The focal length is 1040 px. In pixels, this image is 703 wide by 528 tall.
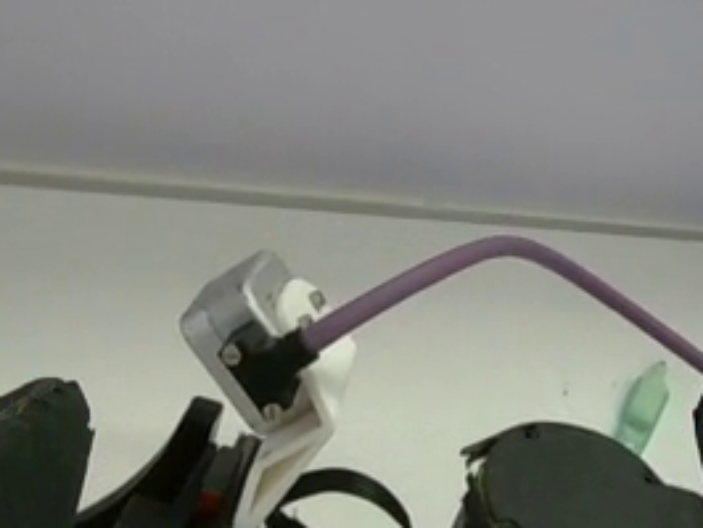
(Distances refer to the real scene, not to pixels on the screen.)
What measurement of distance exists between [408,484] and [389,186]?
319mm

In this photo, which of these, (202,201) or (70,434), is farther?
(202,201)

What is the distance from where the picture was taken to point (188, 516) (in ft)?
0.924

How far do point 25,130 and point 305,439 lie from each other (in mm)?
560

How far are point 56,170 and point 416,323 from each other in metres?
0.290

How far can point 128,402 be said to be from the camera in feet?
1.996

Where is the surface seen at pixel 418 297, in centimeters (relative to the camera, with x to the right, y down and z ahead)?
(5.0, 2.4, 75.2)

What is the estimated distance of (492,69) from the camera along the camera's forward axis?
0.809 meters

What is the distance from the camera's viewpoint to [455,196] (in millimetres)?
882

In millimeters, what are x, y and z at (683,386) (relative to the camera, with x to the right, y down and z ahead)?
(247, 91, 751)

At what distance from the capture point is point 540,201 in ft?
2.967

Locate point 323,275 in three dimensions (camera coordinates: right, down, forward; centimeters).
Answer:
(-1.9, 0.9, 74.6)

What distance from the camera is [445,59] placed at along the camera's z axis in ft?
2.606

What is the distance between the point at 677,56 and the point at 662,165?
0.359 feet

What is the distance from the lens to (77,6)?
717 mm

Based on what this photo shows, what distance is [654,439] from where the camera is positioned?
2.288 ft

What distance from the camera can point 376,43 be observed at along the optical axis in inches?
30.53

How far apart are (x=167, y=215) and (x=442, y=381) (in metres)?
0.232

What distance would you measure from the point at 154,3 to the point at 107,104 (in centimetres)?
8.7
